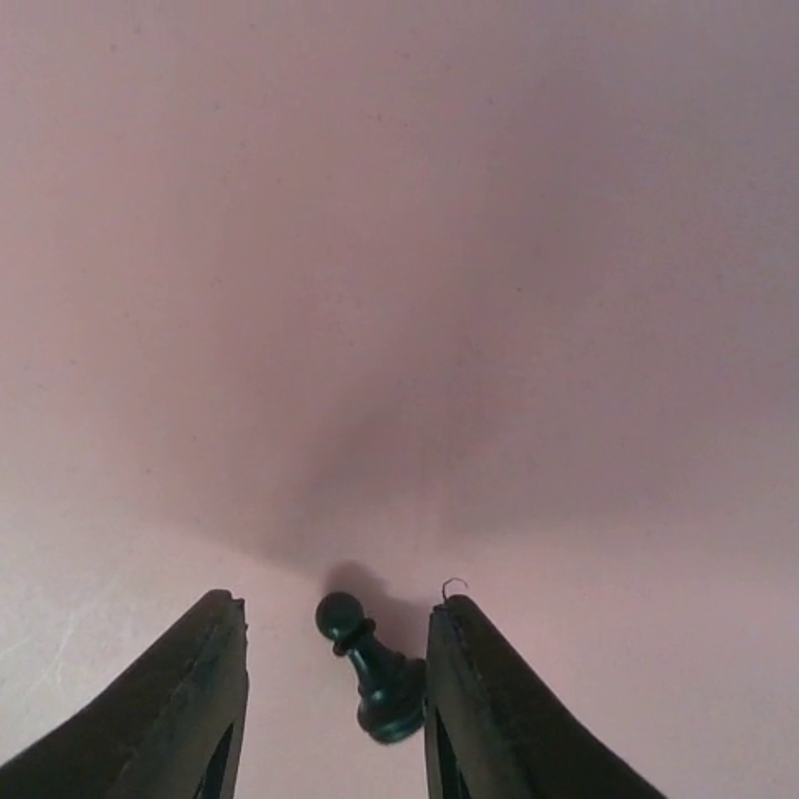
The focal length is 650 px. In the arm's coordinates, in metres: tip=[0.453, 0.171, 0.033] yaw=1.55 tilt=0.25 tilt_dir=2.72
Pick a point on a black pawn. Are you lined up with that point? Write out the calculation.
Black pawn: at (390, 678)
Where the gripper would land: (334, 571)
Offset right in the picture ≈ 0.008 m
Offset up in the picture ≈ -0.014 m
Picture right, in the arm's axes = (cos(yaw), sin(yaw)) = (cos(1.55), sin(1.55)) = (0.021, 1.000)
Picture up, in the arm's axes = (-sin(yaw), cos(yaw)) = (-1.000, 0.021)
Move = offset right × picture right + offset up × picture up = 0.008 × (0.021, 1.000) + (-0.014) × (-1.000, 0.021) = (0.014, 0.008) m
Goal = tip + move = (0.453, 0.171) + (0.014, 0.008) = (0.467, 0.179) m
Distance to move = √(0.014² + 0.008²) = 0.016 m
Lined up (within 0.02 m)? 0.016 < 0.02, so yes
